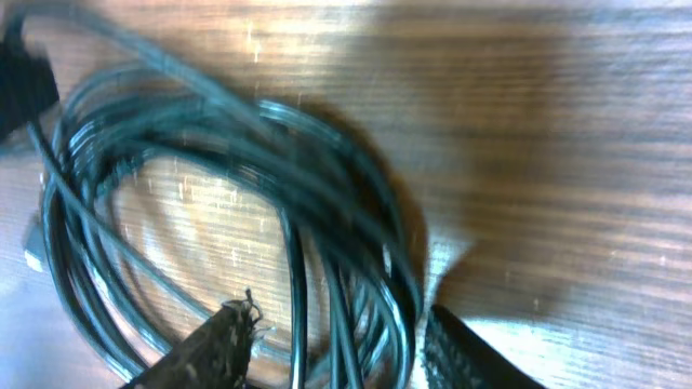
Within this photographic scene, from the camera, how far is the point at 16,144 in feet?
0.47

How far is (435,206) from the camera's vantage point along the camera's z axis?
0.09 meters

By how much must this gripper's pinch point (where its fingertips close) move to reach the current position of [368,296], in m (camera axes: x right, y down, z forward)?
(0.007, -0.005, 0.007)

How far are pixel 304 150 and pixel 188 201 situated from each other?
0.05 meters

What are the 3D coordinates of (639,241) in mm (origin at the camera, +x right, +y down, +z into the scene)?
(65, 11, 76)

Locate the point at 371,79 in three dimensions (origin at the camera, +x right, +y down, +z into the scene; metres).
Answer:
(0.007, -0.027, 0.084)

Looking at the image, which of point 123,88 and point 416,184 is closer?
point 416,184

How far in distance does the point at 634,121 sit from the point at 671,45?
14mm

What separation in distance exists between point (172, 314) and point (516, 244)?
13.6 cm

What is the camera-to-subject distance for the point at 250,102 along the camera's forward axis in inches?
3.83

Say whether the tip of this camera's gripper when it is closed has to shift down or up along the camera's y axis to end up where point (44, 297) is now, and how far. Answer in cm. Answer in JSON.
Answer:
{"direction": "down", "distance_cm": 2.0}

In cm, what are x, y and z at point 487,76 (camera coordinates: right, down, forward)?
(3.1, -2.5, 7.5)

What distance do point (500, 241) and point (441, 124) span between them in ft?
0.11

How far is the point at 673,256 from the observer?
75 millimetres

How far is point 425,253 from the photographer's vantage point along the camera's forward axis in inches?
3.75

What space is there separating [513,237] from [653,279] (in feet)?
0.10

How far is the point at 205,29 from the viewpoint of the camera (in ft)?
0.31

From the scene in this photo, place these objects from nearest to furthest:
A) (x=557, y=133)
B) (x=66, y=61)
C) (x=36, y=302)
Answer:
1. (x=557, y=133)
2. (x=66, y=61)
3. (x=36, y=302)

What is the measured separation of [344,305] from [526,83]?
0.07 metres

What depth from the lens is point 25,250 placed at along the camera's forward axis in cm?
17.1

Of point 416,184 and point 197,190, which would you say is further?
point 197,190

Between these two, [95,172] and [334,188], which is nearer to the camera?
[334,188]

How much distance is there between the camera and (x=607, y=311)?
0.08 meters

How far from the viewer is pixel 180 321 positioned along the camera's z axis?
0.483ft

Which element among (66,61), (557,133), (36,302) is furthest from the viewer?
(36,302)

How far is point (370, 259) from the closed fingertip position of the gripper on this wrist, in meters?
0.02

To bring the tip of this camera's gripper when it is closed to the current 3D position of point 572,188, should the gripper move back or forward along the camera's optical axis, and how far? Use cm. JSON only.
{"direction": "back", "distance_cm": 1.8}
